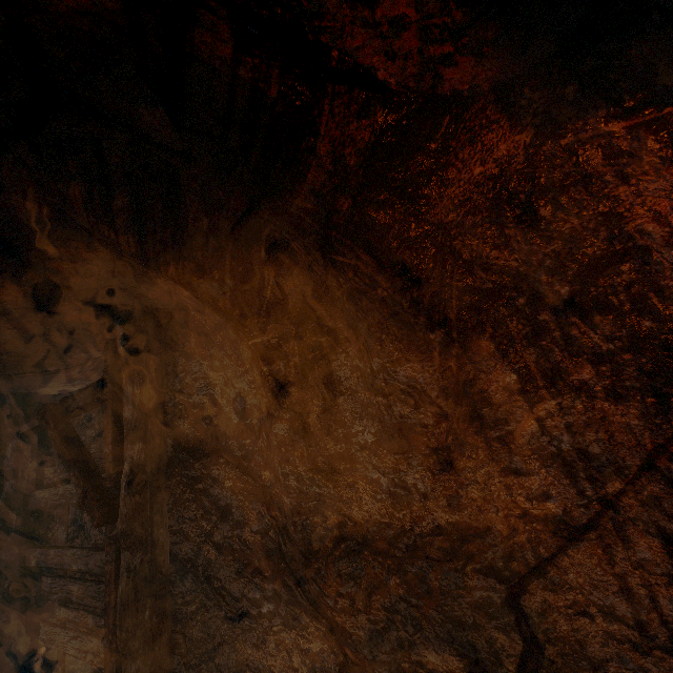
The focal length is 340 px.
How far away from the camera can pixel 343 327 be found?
243 centimetres

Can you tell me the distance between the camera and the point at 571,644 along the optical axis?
71.6 inches

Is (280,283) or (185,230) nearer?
(185,230)

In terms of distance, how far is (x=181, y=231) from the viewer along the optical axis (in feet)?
6.64

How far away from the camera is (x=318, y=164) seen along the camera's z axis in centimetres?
155

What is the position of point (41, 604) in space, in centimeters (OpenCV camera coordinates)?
(-412, 374, 470)

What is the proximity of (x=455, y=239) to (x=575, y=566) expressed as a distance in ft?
6.25

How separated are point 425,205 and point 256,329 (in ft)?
4.49

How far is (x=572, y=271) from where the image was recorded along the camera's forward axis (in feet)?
6.13

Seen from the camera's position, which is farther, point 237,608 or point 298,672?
point 237,608

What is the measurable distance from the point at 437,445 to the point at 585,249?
1365mm

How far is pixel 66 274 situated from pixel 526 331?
319cm

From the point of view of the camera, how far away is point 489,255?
2012mm

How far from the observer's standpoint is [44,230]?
6.91 feet

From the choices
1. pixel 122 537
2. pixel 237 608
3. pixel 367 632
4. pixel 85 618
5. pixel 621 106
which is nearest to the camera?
pixel 621 106

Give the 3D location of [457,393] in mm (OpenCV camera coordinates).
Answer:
(730, 344, 2021)

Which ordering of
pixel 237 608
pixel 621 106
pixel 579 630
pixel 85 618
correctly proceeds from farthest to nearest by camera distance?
1. pixel 85 618
2. pixel 237 608
3. pixel 579 630
4. pixel 621 106

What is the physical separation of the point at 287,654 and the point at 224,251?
338 cm

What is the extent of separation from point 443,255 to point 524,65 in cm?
92

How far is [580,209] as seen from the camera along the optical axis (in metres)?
1.82

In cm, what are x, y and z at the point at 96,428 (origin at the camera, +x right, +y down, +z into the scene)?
(-365, 140, 512)

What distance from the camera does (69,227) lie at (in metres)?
2.12

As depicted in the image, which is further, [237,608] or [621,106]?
[237,608]
